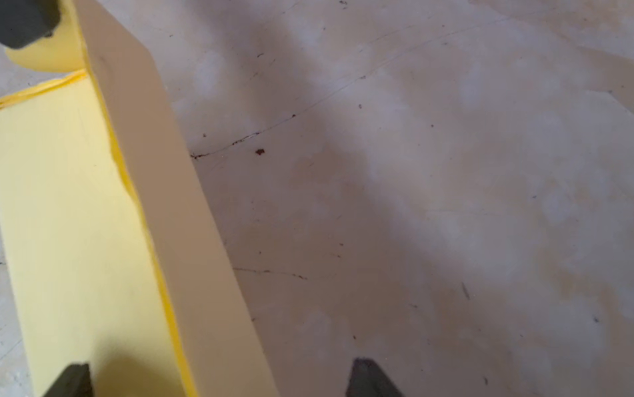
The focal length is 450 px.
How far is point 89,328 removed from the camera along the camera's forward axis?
0.091m

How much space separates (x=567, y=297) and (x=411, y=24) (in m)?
0.143

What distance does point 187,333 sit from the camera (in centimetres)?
8.4

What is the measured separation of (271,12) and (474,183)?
131mm

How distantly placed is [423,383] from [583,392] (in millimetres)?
68

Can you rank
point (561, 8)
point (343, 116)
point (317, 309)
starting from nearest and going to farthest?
point (317, 309), point (343, 116), point (561, 8)

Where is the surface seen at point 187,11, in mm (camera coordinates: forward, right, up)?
(227, -70, 96)

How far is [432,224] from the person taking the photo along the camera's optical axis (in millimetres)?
233

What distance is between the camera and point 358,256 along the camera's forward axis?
222mm

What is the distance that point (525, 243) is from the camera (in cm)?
24.2

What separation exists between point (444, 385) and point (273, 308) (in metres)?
0.078

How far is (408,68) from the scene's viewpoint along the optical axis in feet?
0.814

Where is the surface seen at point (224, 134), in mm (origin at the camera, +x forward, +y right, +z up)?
(219, -47, 30)

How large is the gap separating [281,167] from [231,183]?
25 mm

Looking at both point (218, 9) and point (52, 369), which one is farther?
point (218, 9)

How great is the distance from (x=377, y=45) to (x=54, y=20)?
0.190 m

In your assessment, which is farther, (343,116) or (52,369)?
(343,116)

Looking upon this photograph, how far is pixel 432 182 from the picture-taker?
238 mm

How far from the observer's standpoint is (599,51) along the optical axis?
10.82 inches

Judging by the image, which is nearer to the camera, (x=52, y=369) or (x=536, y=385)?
(x=52, y=369)

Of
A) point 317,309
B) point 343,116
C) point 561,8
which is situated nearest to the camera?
point 317,309

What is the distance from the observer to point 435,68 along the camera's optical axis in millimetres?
252

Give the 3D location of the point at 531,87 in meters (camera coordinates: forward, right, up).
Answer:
(0.261, 0.108, 0.057)
